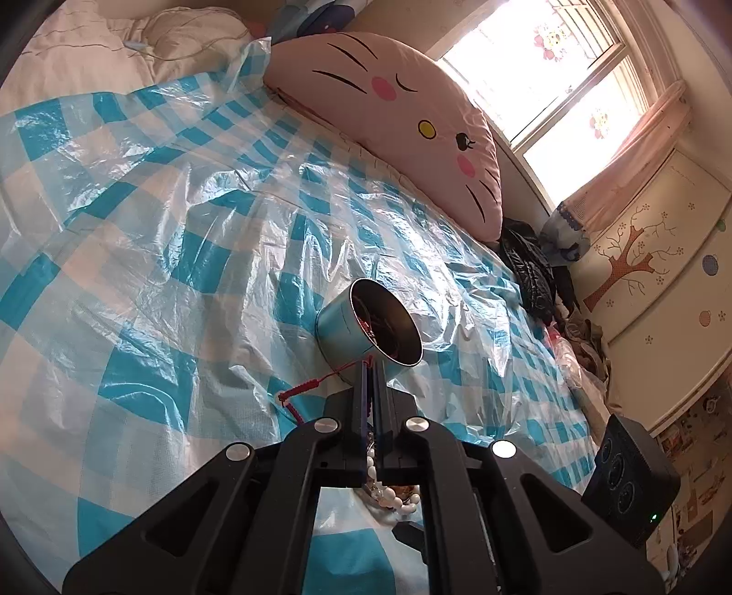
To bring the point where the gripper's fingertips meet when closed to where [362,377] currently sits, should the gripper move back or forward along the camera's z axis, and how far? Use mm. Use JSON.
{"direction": "back", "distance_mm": 22}

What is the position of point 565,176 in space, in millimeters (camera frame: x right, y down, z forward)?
(1184, -714, 1232)

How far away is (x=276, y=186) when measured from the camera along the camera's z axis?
35.6cm

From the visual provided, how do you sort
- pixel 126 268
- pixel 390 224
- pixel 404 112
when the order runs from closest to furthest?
1. pixel 126 268
2. pixel 390 224
3. pixel 404 112

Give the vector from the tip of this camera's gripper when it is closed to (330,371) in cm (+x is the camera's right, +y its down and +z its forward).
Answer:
(-2.9, 2.8, 10.5)

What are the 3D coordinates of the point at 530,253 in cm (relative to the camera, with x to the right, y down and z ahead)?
(74.1, -20.0, 108.5)

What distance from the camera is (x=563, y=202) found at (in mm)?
1166

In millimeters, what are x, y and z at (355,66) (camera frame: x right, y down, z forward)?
(-24, -694, 635)

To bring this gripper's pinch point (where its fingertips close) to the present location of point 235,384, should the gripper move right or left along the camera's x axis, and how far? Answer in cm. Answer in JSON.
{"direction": "left", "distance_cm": 8.0}

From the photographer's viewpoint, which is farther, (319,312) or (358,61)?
(358,61)

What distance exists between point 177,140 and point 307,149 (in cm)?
37.1

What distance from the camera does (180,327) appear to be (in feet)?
0.53

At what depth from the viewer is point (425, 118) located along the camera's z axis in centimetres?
77.4

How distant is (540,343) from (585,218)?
84.5 cm

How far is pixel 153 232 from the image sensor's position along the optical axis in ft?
0.56

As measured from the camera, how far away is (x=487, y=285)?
2.498ft

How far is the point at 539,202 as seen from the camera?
1258 mm

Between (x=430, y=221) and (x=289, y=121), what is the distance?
50.5 cm

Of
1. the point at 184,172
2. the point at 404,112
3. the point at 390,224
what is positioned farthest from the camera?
the point at 404,112

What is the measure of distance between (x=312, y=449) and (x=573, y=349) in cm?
145.3

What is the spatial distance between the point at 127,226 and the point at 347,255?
26.2 cm

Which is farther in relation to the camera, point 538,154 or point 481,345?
point 538,154

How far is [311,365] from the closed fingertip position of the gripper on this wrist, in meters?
0.10

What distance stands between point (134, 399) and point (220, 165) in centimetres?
28.4

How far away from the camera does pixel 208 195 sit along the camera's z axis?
249 millimetres

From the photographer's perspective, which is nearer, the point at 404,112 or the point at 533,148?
the point at 404,112

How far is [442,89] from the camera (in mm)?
748
